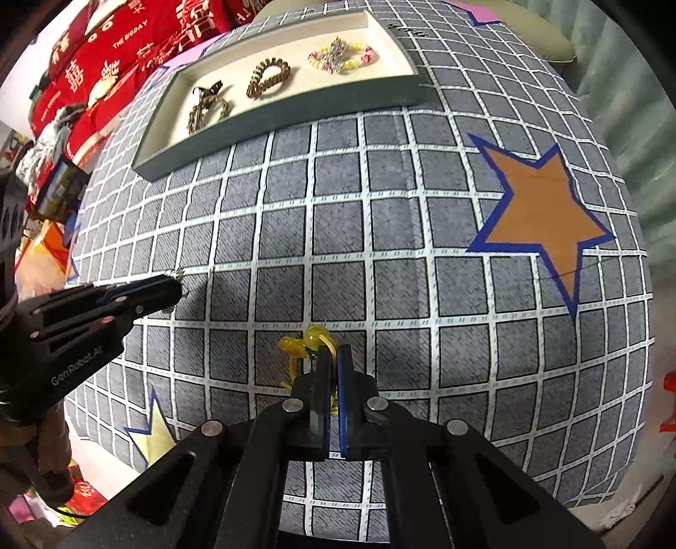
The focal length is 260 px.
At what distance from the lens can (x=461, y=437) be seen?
60mm

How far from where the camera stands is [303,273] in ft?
0.582

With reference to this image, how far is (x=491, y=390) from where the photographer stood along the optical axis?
13.9 cm

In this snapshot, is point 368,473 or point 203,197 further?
point 203,197

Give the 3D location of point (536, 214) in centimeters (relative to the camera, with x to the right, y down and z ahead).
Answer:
(16.0, -5.8, 15.0)

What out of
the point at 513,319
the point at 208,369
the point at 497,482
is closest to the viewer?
the point at 497,482

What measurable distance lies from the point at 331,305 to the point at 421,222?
8.4 cm

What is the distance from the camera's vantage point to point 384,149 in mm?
183

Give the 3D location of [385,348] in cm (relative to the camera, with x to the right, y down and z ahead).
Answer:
(3.4, 3.7, 15.9)

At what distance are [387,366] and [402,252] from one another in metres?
0.075

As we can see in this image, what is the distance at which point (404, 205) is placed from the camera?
0.564 feet

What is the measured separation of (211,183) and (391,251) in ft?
0.570

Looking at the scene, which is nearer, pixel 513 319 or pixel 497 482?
pixel 497 482

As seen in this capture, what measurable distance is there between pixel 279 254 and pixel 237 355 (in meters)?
0.079

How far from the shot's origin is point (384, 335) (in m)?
0.160

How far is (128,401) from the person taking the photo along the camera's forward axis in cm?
18.8

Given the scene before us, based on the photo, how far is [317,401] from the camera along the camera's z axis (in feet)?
0.271

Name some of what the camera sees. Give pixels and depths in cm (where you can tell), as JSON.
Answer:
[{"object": "orange star", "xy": [541, 220], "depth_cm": 14.9}, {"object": "yellow cord bracelet", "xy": [304, 344]}, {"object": "grey grid cloth", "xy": [338, 237], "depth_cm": 17.7}]
